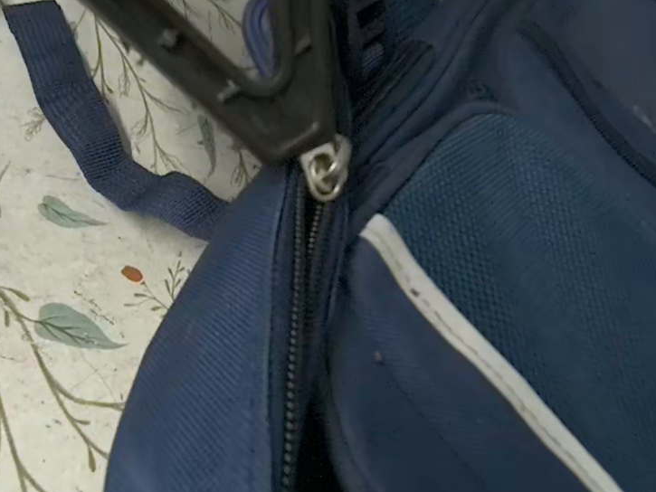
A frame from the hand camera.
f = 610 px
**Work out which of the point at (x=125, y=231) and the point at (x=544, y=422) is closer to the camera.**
the point at (x=544, y=422)

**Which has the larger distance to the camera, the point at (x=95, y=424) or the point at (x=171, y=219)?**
the point at (x=171, y=219)

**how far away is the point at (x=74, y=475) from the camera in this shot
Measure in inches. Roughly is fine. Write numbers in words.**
seven inches

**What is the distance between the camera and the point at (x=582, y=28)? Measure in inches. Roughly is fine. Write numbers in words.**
twelve inches

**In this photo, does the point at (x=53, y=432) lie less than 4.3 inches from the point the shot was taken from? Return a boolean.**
false

